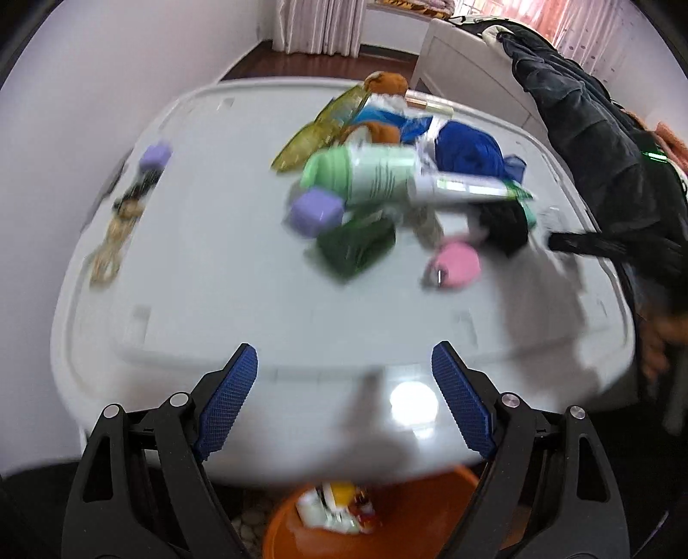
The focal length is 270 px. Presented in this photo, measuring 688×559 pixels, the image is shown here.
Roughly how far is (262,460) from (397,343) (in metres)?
0.108

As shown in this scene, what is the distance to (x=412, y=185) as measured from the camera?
178 mm

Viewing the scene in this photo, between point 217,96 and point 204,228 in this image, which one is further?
point 217,96

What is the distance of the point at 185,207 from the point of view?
0.184m

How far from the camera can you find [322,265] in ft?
0.586

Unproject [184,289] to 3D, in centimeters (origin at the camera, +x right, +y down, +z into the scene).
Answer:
(-10.9, 0.6, 15.5)

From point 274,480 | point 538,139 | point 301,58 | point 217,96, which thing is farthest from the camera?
point 301,58

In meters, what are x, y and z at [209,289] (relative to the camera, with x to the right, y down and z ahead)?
(-0.090, 0.006, 0.158)

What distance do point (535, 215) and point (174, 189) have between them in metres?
0.388

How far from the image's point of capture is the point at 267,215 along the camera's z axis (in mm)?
192

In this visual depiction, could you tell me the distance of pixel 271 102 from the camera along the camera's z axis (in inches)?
10.74

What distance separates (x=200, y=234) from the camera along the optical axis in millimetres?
175

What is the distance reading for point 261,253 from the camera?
17.6cm

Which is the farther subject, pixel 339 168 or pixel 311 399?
pixel 339 168

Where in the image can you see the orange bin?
[387,516]

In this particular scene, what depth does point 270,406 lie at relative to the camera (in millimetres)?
133

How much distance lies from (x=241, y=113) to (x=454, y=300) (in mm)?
307

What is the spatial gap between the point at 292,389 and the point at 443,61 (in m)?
1.265
